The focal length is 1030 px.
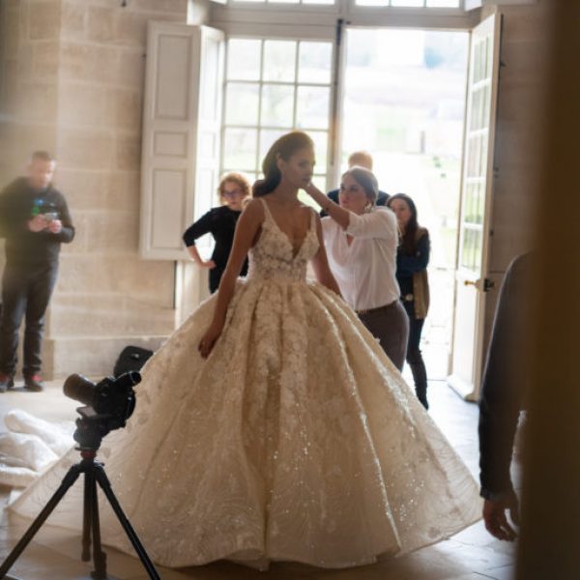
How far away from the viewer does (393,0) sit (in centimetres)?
777

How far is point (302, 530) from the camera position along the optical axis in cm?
334

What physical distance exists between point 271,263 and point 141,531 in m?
1.07

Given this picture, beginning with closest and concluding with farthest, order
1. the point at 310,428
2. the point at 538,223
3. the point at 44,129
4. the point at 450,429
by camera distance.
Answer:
1. the point at 538,223
2. the point at 310,428
3. the point at 450,429
4. the point at 44,129

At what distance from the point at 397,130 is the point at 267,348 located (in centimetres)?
1224

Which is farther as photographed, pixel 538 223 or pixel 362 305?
pixel 362 305

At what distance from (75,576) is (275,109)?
197 inches

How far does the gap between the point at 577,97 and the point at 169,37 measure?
7.39m

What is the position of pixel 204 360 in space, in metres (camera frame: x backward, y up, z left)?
(-3.69, -0.25, 0.31)

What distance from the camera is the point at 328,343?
3668mm

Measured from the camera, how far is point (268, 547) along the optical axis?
10.9 ft

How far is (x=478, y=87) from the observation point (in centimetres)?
732

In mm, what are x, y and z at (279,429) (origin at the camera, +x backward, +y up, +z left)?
(-3469, -469, 34)

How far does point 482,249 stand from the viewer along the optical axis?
6906 mm

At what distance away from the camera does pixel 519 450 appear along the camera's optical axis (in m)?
0.33

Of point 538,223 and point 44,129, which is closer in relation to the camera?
point 538,223

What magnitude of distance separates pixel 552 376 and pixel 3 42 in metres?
7.64

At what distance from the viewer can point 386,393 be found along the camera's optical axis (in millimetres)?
3689

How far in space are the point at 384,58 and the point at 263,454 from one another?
13.2 meters

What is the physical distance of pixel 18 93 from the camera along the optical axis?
7391 millimetres

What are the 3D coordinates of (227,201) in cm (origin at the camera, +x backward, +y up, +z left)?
(-591, 51, 36)

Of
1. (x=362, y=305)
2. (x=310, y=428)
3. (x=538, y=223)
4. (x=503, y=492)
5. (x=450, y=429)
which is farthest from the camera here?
(x=450, y=429)

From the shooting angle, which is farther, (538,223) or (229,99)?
(229,99)
